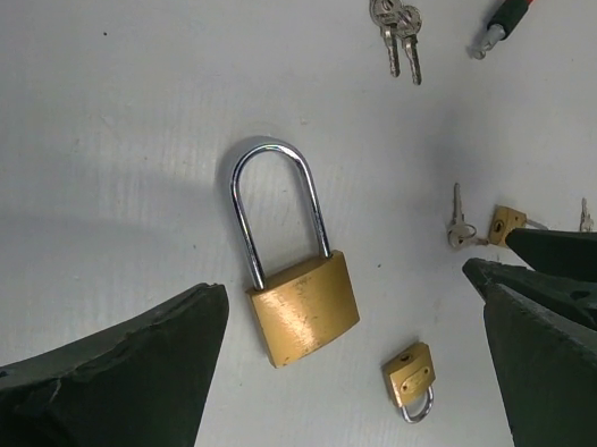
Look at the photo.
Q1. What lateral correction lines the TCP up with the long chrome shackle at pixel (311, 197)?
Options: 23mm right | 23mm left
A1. 23mm left

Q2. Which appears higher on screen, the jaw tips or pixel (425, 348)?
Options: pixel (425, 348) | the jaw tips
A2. the jaw tips

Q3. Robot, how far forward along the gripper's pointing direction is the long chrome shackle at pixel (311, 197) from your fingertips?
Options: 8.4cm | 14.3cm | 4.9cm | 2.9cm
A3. 8.4cm

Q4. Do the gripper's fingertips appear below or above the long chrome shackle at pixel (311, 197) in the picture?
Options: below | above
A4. below

